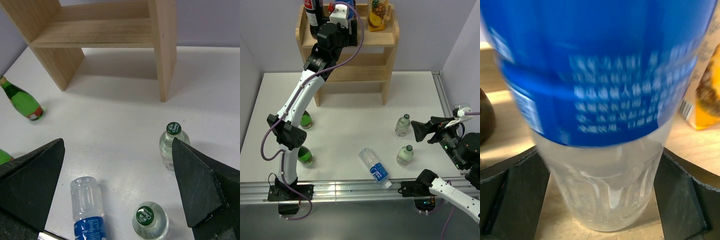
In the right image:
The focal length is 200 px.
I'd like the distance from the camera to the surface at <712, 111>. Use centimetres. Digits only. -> 16.8
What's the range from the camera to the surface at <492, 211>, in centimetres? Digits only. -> 7.4
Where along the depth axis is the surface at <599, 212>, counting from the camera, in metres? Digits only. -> 0.112
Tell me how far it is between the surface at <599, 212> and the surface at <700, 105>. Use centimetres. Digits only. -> 12.6
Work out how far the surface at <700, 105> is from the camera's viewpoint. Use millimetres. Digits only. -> 170
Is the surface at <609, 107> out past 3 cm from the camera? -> Yep
